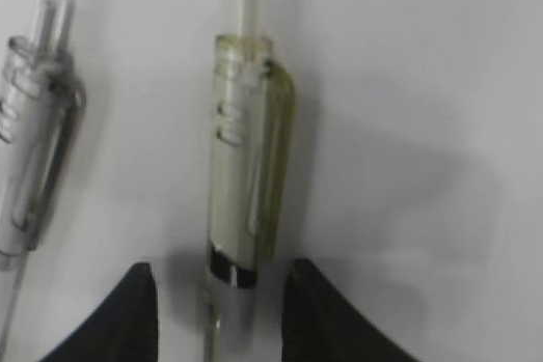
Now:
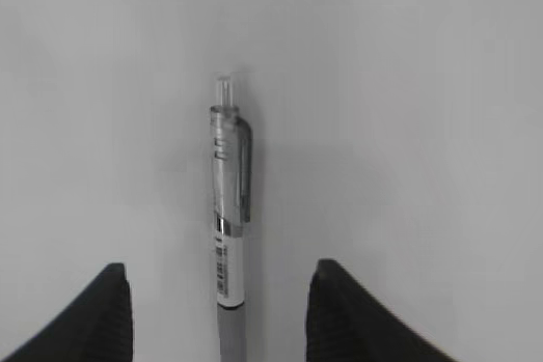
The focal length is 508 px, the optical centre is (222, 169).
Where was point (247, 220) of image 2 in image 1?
[32, 248]
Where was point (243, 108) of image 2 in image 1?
[80, 65]
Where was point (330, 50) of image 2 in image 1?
[262, 27]
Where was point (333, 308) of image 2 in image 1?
on the gripper
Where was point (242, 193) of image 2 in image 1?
[31, 206]
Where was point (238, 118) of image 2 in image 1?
[57, 80]
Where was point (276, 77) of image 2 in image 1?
[153, 35]
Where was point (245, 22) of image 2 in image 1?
out of view
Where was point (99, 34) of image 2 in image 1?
out of view
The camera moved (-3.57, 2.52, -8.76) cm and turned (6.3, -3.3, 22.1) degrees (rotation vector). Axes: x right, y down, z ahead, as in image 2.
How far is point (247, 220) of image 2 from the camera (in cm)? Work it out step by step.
Match in image 1: (32, 248)
Lens distortion: small
Corrected for the turn = (32, 248) rotated by (-6.3, 3.3, -22.1) degrees = (113, 365)
Shift in y = 365 − 220 = 145 px
Pixels from centre = 365 − 169 = 196 px
Depth = (focal length × move down − pixels from centre × move ahead) / shift = (508 × 2.52 − 196 × (-8.76)) / 145 = (1280.16 − (-1716.96)) / 145 = 2997.12 / 145 = 20.7 cm
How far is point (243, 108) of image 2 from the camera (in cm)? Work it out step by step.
Match in image 1: (80, 65)
Lens distortion: small
Corrected for the turn = (80, 65) rotated by (-6.3, 3.3, -22.1) degrees = (94, 176)
Shift in x = 94 − 243 = -149 px
Pixels from centre = 94 − 222 = -128 px
Depth = (focal length × move right − pixels from centre × move ahead) / shift = (508 × (-3.57) − (-128) × (-8.76)) / (-149) = (-1813.56 − 1121.28) / (-149) = -2934.84 / (-149) = 19.7 cm
